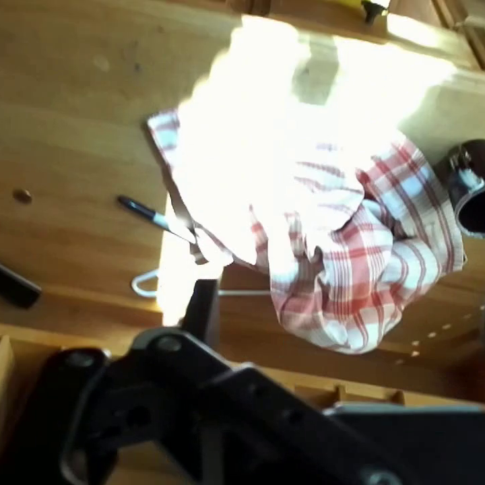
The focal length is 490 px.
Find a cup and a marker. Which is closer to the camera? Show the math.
Cup: at (477, 172), depth: about 47.3 cm
Marker: at (157, 219), depth: about 65.1 cm
Comparison: 47.3 < 65.1
Closer to the camera: cup
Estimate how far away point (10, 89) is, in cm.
53.2
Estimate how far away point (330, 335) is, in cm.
54.9
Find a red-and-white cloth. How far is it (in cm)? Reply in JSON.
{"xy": [316, 211], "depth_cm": 54.8}
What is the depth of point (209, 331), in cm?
13.2
